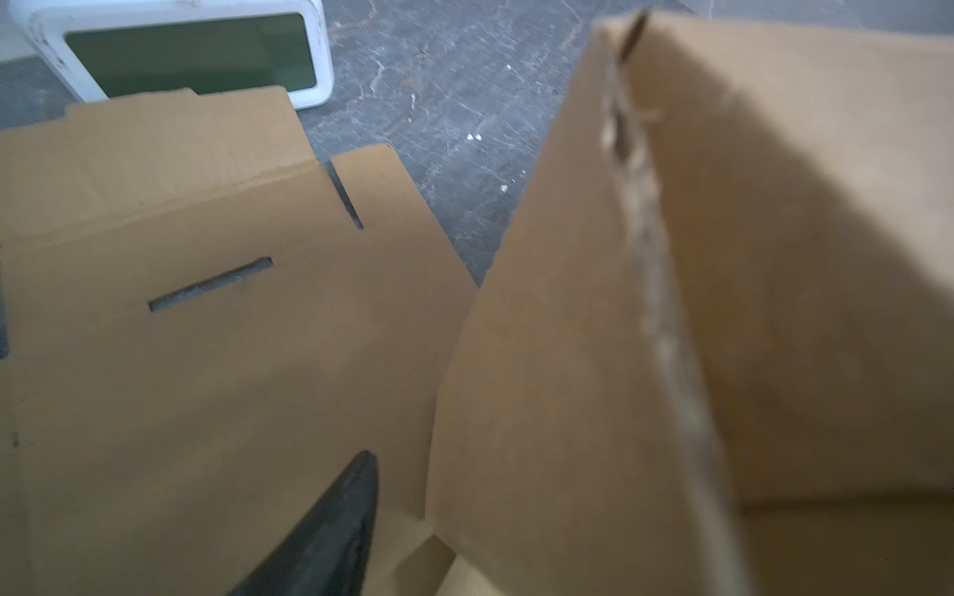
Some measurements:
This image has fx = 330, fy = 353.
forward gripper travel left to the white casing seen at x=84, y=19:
5.2 in
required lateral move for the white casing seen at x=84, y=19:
Left
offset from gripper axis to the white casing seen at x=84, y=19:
Left 7.2 in / up 4.7 in
